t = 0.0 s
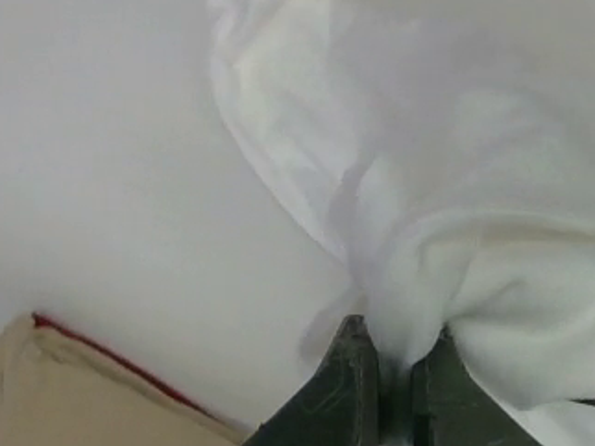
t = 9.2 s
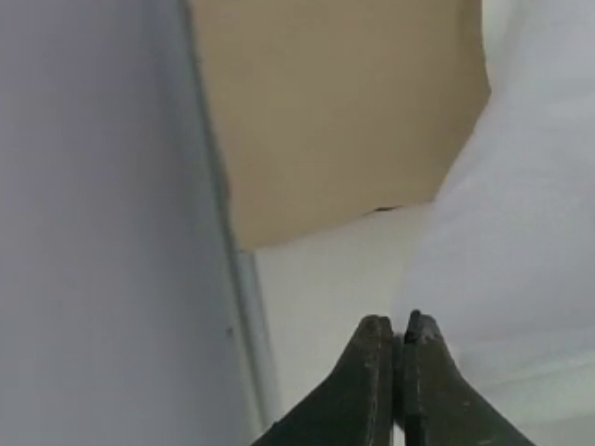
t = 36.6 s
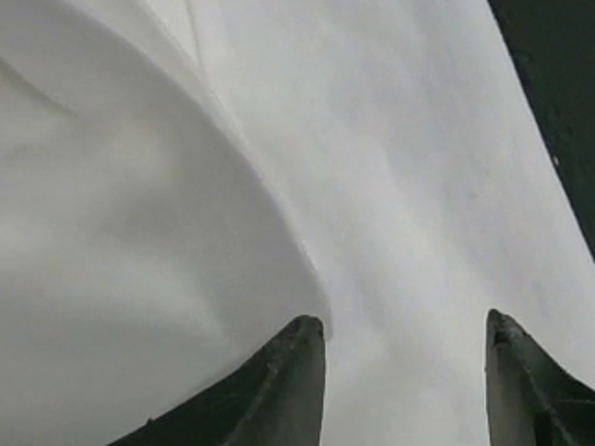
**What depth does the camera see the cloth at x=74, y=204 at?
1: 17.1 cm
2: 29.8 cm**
1

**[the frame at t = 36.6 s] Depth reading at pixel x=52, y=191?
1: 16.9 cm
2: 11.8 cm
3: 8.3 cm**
1

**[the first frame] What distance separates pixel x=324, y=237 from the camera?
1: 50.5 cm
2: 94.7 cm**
1

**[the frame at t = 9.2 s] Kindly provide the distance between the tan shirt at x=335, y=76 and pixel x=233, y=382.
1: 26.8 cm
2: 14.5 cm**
1

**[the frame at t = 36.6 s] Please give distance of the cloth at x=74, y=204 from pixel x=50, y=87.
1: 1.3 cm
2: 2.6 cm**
2

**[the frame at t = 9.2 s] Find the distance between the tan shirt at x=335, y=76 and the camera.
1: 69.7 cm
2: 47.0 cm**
2

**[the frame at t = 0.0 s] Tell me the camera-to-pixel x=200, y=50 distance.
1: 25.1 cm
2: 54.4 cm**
2

